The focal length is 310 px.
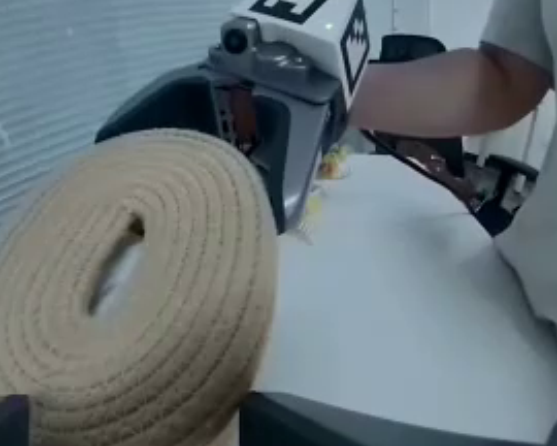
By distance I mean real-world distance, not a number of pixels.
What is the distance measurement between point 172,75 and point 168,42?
543 millimetres

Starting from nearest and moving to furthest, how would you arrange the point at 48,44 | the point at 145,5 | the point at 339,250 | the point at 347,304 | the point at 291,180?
1. the point at 291,180
2. the point at 347,304
3. the point at 339,250
4. the point at 48,44
5. the point at 145,5

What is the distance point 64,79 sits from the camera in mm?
474

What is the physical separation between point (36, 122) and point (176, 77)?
1.413ft

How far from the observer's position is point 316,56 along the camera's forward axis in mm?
203

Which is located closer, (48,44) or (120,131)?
(120,131)

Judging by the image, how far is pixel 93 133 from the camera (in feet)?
1.84

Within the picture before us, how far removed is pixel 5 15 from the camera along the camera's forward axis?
34.1cm

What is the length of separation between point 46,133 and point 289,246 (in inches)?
19.59

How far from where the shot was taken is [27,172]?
0.46m

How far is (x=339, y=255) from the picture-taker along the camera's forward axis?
36.8 cm

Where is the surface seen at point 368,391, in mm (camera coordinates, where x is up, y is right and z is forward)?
(-119, 72, 224)

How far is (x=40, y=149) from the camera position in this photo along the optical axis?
0.47m

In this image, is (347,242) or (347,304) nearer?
(347,304)

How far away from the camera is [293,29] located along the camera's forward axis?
194 mm

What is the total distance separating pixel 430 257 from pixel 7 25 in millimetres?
725

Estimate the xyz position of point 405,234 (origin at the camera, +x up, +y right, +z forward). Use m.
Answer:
(-0.013, 0.162, 0.421)

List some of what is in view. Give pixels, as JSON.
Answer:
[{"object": "lid", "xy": [122, 306]}]
